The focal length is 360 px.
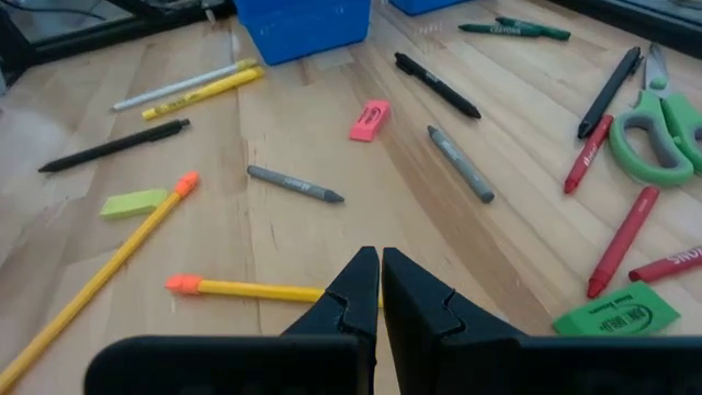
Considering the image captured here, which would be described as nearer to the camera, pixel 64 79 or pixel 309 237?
pixel 309 237

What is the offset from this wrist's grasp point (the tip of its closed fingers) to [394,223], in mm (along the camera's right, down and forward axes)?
(18, -4, 116)

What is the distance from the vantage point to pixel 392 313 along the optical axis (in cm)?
9.1

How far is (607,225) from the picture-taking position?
20.0cm

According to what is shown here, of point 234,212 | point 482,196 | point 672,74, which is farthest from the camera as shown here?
point 672,74

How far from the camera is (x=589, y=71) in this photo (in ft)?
1.014

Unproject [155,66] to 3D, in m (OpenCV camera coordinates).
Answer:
(-0.266, -0.185, 0.486)

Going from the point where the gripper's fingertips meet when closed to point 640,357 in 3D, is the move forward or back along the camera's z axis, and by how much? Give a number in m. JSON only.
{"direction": "back", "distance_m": 0.074}

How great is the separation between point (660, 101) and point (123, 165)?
17.45 inches

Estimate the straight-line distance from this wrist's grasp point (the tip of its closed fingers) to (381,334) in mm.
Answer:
83

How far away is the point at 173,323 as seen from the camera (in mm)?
200

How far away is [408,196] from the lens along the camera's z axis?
0.240m

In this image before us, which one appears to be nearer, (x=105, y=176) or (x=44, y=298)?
(x=44, y=298)

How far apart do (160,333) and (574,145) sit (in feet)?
0.957

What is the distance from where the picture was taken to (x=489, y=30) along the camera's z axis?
391 millimetres

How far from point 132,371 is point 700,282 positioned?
234 millimetres

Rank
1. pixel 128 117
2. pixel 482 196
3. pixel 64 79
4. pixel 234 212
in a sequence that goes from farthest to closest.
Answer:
pixel 64 79
pixel 128 117
pixel 234 212
pixel 482 196

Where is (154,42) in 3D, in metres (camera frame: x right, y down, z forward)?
(-0.310, -0.253, 0.564)

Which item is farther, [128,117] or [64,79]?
[64,79]

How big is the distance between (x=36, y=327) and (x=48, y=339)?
0.84 inches

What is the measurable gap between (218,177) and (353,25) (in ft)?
0.845

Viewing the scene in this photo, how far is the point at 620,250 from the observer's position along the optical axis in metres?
0.184

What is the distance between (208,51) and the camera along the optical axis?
49.3cm

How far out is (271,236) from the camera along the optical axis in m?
0.234

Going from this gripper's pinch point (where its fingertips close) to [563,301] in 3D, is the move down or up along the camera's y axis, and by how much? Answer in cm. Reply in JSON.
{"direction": "down", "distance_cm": 3.1}

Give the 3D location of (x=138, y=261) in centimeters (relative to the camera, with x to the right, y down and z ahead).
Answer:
(-14.1, 4.1, 23.8)

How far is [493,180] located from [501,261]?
6.6cm
